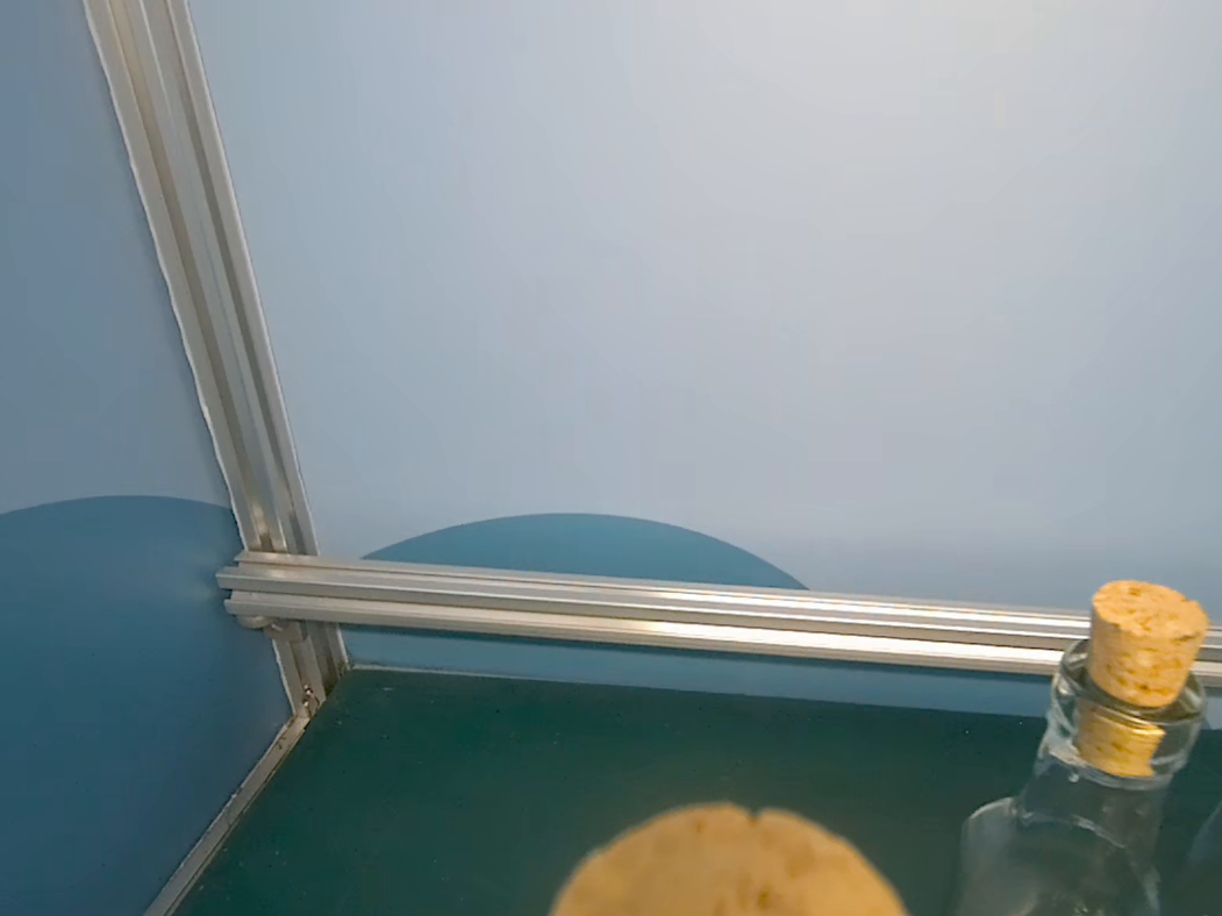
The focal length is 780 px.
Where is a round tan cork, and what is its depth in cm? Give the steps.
Position in the image: (1148, 624)
Endpoints: (1121, 700), (1159, 586)
Size in pixels = √((1159 − 1121)² + (700 − 586)²) = 120 px
True size ≈ 2.5 cm
Depth = focal length × true size ÷ size in pixels = 780 × 2.5 ÷ 120 = 16.2 cm
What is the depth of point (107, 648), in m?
0.419
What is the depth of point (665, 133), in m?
0.413
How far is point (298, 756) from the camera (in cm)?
48.6
